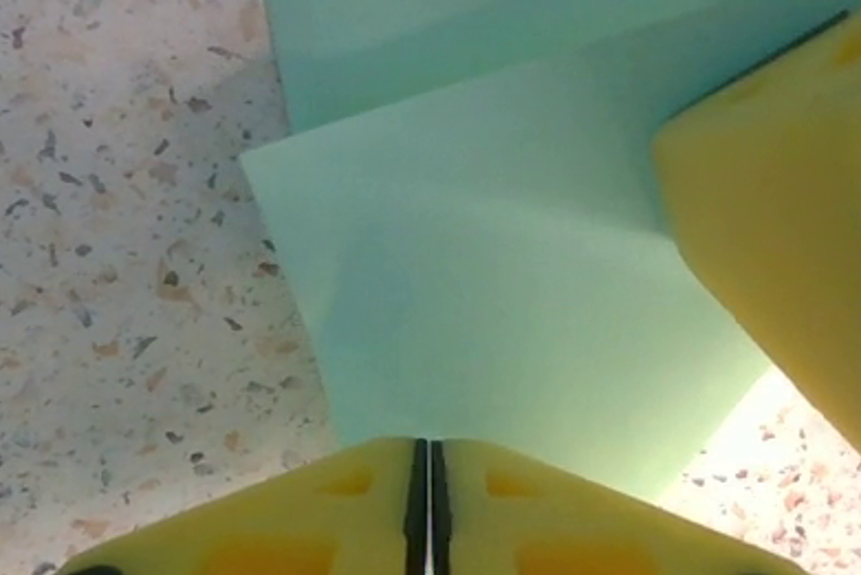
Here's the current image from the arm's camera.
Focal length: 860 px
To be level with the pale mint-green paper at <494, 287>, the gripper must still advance 3.4 cm.
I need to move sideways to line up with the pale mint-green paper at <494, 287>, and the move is 0.9 cm to the right.
